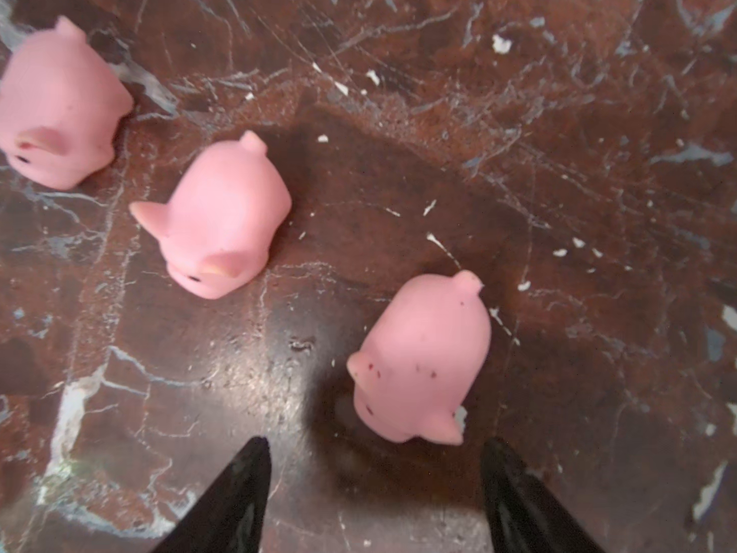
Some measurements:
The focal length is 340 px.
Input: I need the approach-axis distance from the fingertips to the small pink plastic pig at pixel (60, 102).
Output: 5.4 centimeters
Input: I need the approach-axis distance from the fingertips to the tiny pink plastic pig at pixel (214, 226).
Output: 2.8 centimeters
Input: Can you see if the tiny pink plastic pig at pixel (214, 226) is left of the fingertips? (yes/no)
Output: Yes
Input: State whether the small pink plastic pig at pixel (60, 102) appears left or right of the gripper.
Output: Left
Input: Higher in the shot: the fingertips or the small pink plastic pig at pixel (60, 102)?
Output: The small pink plastic pig at pixel (60, 102)
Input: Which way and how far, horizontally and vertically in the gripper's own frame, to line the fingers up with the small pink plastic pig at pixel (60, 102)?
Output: 9.4 centimeters to the left, 8.1 centimeters up
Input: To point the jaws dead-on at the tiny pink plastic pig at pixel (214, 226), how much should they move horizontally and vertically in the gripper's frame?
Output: 4.2 centimeters to the left, 5.2 centimeters up
